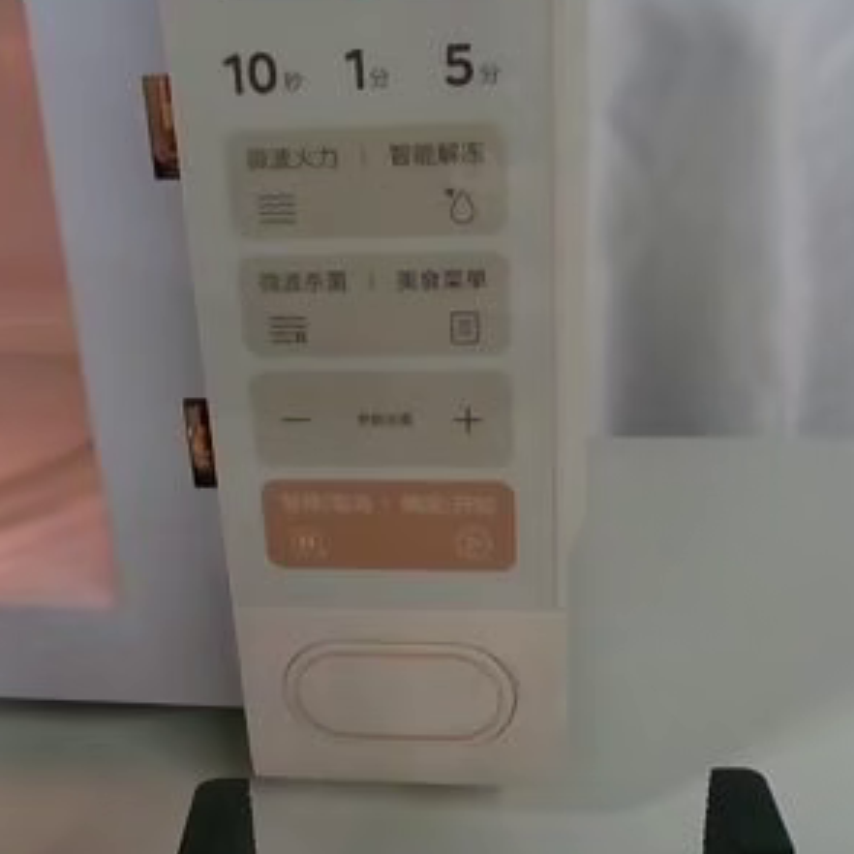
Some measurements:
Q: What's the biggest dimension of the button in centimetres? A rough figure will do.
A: about 6 centimeters
